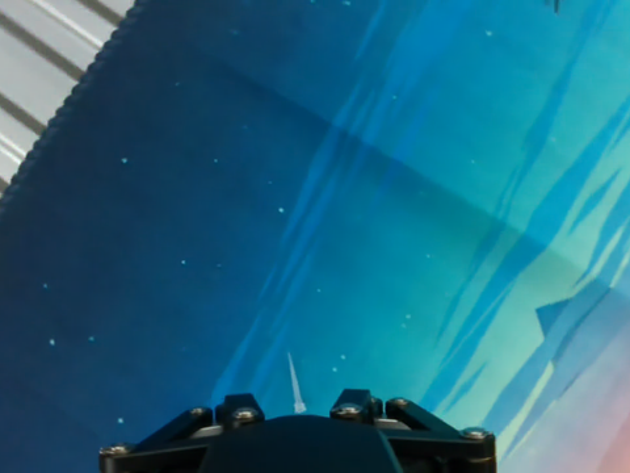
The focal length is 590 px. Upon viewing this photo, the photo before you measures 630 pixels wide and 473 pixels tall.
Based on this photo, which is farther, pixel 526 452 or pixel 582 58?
pixel 582 58

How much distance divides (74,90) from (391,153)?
19.1 cm

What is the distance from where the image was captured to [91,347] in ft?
1.083

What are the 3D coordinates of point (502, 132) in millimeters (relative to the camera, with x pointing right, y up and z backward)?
(107, 60, -344)

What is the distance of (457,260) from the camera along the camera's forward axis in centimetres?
33.5

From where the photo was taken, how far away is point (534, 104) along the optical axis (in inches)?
13.64

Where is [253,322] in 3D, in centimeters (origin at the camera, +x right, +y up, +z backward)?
(-3.4, -4.8, -33.1)

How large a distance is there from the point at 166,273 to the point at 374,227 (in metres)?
0.122

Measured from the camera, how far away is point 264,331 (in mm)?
331

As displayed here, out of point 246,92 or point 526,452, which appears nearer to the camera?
point 526,452

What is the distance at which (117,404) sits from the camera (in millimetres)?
326

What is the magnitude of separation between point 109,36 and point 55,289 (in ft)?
0.501

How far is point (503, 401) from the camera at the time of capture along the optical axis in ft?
1.064

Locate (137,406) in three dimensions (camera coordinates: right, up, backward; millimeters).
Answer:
(-98, -94, -326)

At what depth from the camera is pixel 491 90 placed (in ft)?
1.140

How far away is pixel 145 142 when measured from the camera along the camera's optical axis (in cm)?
34.6

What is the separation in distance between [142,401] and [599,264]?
0.264 m

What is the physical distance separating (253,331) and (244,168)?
3.68 inches

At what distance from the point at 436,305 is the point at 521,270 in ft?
0.169

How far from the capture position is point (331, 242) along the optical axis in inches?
13.27
